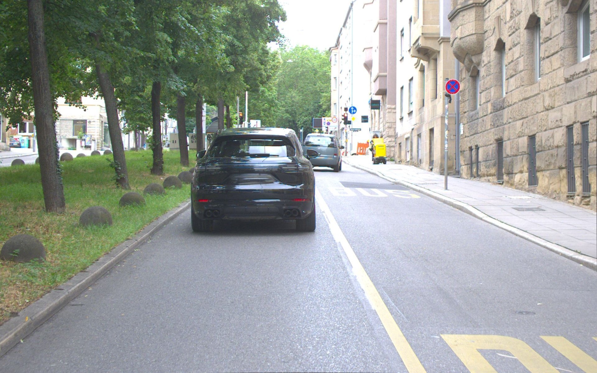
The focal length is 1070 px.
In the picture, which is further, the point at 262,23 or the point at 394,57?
the point at 394,57

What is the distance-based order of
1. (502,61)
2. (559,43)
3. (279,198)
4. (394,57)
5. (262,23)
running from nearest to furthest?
1. (279,198)
2. (559,43)
3. (502,61)
4. (262,23)
5. (394,57)

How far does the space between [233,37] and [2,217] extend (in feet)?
61.2

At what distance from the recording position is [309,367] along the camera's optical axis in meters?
7.36

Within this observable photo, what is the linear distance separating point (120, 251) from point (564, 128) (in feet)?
45.3

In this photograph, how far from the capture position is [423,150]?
4970 centimetres

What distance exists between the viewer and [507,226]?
18.7 metres

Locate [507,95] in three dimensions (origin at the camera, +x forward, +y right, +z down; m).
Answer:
(31.29, 6.19, -2.54)

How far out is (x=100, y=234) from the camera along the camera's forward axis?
14.7 m

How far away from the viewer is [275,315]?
31.0 ft

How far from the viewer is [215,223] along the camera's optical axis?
16.3m

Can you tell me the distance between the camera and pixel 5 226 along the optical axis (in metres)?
14.6

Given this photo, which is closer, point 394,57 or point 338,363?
point 338,363

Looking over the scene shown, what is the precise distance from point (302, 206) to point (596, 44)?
10.4 meters

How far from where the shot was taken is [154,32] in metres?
26.9

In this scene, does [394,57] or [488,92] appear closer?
[488,92]

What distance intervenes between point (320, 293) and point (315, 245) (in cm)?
443

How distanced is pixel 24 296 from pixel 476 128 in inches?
1085

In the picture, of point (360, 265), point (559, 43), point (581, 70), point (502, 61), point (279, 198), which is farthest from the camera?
point (502, 61)

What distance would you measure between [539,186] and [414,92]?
2773 cm

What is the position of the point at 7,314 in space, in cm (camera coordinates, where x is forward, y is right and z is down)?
(877, -238, 107)

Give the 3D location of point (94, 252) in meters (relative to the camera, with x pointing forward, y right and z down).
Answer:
(12.57, -2.38, 0.82)

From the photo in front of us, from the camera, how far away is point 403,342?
8.39m
